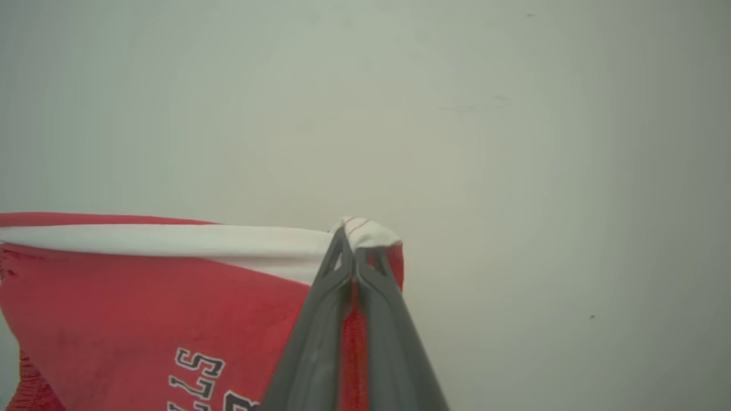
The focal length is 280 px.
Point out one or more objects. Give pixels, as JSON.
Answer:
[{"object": "garment", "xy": [142, 297]}]

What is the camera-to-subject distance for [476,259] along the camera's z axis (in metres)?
0.398

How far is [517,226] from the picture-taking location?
0.385 metres
